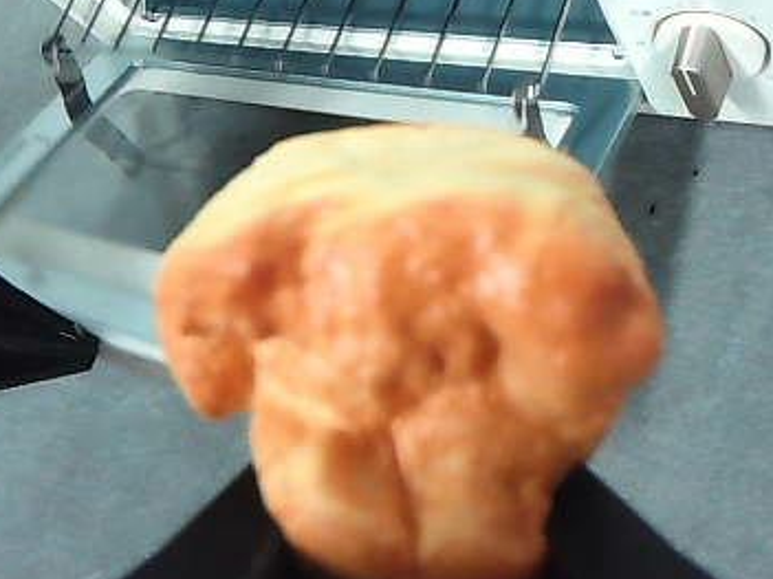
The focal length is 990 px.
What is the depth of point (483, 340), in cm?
8.0
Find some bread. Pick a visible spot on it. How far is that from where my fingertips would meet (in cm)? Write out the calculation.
Where the fingertips would meet: pixel (417, 435), depth ≈ 12.3 cm
Bread: pixel (423, 300), depth ≈ 7.9 cm
Ahead = object depth − fingertip depth = 7.9 − 12.3 = -4.4 cm
Right of the fingertips ≈ 0.0 cm
Down from the fingertips ≈ -2.1 cm
Distance = √(ahead² + right² + down²) = √((-4.4)² + 0.0² + (-2.1)²) = 4.9 cm
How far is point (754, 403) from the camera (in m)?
0.345
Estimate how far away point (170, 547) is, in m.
0.089
